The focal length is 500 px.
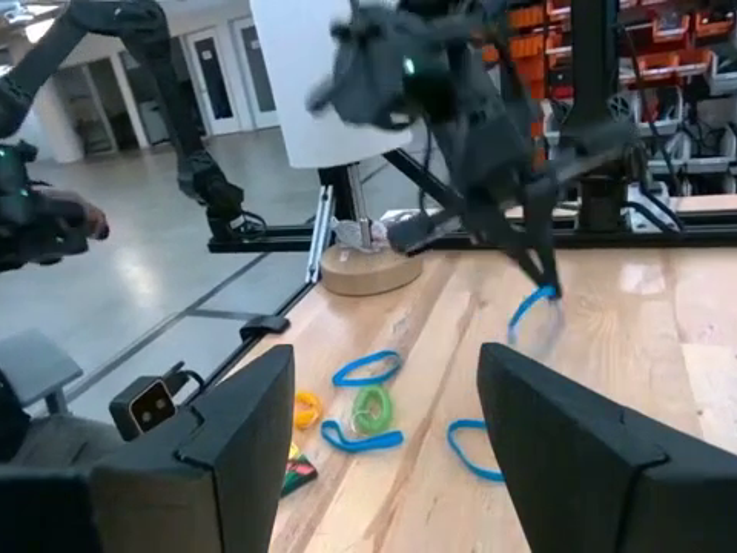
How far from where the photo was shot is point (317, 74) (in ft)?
1.819

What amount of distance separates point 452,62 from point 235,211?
623 millimetres

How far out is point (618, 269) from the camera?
604 mm

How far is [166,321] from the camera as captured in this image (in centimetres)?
275.8

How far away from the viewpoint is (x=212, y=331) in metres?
2.571

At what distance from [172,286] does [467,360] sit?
10.190 ft

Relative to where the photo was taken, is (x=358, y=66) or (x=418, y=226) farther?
(x=418, y=226)

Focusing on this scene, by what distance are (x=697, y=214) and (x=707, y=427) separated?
0.395m

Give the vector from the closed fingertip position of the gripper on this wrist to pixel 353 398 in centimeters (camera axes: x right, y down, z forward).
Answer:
(-1.7, 9.4, 35.1)

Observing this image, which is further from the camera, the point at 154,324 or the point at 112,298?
the point at 112,298

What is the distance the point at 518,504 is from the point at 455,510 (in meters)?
0.273

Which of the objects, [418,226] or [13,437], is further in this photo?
[13,437]

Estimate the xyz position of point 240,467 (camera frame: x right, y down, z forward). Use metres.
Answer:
(-0.018, 0.026, 0.066)

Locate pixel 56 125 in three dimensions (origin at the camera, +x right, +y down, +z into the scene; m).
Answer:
(-3.130, -1.517, 4.754)

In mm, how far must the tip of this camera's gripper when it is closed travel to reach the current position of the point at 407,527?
265

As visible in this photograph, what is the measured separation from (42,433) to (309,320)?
42.9cm

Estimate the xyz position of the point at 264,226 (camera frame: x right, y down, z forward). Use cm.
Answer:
(-19.7, -9.4, 93.1)

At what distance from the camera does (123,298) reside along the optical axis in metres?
3.197

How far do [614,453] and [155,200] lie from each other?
18.009 ft

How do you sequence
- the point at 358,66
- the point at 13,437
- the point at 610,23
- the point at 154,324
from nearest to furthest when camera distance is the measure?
the point at 358,66, the point at 610,23, the point at 13,437, the point at 154,324

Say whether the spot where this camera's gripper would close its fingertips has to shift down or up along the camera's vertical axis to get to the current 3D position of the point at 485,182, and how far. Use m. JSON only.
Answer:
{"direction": "up", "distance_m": 0.087}

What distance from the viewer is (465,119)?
0.362 meters

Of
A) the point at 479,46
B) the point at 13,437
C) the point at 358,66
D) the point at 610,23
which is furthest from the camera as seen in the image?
the point at 13,437

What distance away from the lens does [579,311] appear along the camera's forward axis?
537 mm

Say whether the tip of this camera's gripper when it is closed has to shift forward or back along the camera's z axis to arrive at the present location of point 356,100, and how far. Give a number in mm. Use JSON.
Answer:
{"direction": "forward", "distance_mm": 233}

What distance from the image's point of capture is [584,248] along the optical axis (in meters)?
0.673

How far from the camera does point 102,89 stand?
15.367 ft
